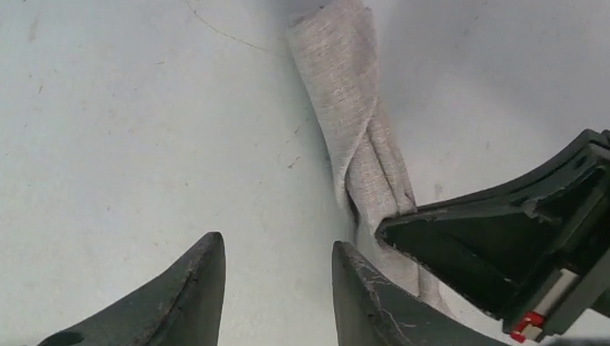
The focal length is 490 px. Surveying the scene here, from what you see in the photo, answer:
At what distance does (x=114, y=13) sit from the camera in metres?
0.235

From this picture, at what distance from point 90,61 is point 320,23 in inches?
4.97

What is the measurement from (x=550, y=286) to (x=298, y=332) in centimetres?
17.8

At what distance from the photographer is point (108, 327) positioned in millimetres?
78

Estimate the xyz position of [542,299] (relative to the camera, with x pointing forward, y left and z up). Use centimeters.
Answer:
(23.9, -11.4, -6.1)

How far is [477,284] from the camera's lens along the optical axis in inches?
10.55

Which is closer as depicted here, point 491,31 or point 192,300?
point 192,300

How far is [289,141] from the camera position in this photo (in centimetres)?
31.2

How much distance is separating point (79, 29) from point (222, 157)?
0.101m

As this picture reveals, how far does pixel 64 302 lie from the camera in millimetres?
245

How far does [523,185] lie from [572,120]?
1.059 feet

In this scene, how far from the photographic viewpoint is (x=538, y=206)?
0.238 meters

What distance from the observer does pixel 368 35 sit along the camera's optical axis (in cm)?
29.6

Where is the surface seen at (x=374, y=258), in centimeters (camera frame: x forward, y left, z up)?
(32.3, -4.5, -5.6)

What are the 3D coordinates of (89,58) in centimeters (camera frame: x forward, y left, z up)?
(23.2, 10.4, 5.5)

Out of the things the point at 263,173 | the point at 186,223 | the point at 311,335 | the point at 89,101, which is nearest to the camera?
the point at 89,101

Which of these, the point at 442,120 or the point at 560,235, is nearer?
the point at 560,235

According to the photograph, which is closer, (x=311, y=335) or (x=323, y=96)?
(x=323, y=96)

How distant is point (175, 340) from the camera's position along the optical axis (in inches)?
3.19

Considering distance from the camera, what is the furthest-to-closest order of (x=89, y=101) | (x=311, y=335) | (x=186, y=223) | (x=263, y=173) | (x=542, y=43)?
(x=542, y=43)
(x=311, y=335)
(x=263, y=173)
(x=186, y=223)
(x=89, y=101)

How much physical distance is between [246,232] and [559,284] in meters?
0.173

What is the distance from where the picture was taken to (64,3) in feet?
0.725
